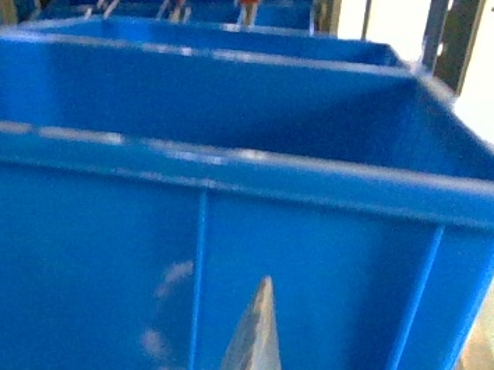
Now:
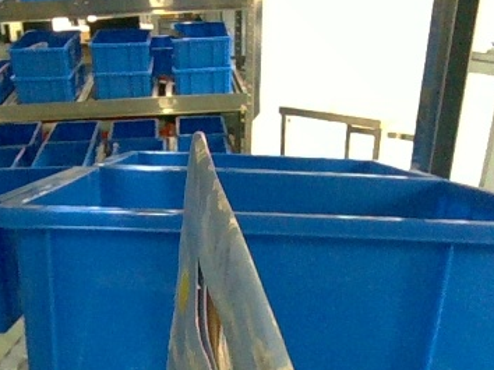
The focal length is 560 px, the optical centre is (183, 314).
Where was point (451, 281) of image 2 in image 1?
[164, 246]
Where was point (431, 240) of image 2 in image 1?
[123, 181]
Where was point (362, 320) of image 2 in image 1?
[52, 286]
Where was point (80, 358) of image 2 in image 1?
out of view
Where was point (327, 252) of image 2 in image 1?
out of view
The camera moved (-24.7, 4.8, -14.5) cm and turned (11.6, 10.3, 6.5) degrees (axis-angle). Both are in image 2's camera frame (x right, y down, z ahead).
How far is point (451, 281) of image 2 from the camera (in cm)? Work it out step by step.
In image 1: (164, 246)
Lens distortion: small
Without the rotation = (164, 246) rotated by (-11.6, -10.3, -6.5) degrees = (60, 368)
Disparity in x = 60 - 451 = -391 px
Pixels from centre = 60 - 183 = -123 px
Depth = (focal length * move right - pixels from centre * move ahead) / disparity = (560 * (-24.7) - (-123) * (-14.5)) / (-391) = (-13832 - 1783.5) / (-391) = -15615.5 / (-391) = 39.9 cm
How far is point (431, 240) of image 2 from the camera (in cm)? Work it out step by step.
In image 1: (123, 181)
Lens distortion: small
Without the rotation = (123, 181) rotated by (-11.6, -10.3, -6.5) degrees = (12, 308)
Disparity in x = 12 - 431 = -419 px
Pixels from centre = 12 - 183 = -171 px
Depth = (focal length * move right - pixels from centre * move ahead) / disparity = (560 * (-24.7) - (-171) * (-14.5)) / (-419) = (-13832 - 2479.5) / (-419) = -16311.5 / (-419) = 38.9 cm
